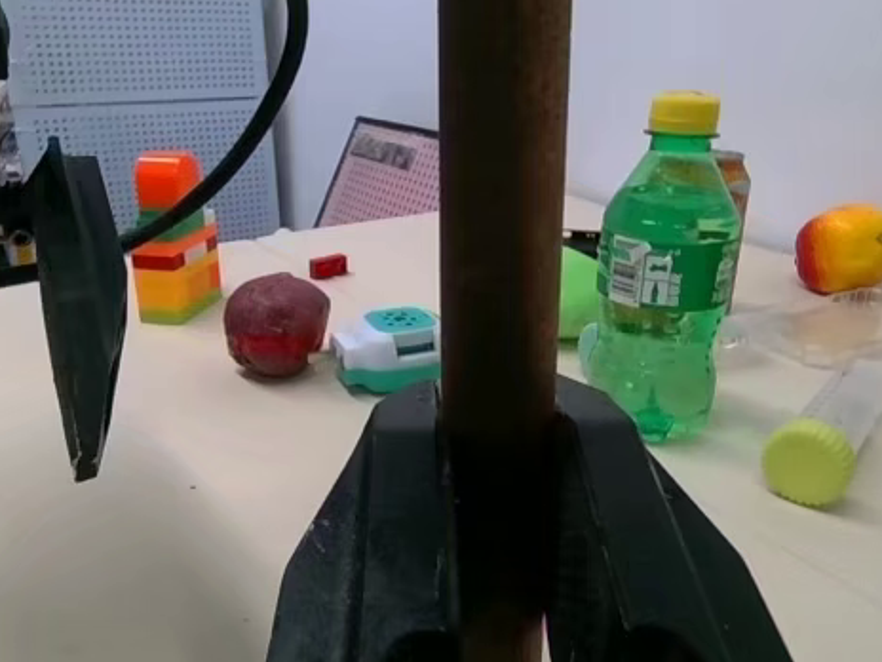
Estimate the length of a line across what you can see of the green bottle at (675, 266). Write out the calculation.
True size ≈ 6.1 cm
Edges: (598, 253), (733, 276)
Size in the image = √((733 − 598)² + (276 − 253)²) = 137 px
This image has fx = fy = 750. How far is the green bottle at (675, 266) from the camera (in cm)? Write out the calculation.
Depth = focal length × true size ÷ size in the image = 750 × 6.1 ÷ 137 = 33.4 cm
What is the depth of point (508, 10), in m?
0.07
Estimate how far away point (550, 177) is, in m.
0.07
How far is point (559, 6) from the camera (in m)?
0.07
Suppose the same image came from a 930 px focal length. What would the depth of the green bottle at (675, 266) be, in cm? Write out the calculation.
Depth = focal length × true size ÷ size in the image = 930 × 6.1 ÷ 137 = 41.4 cm
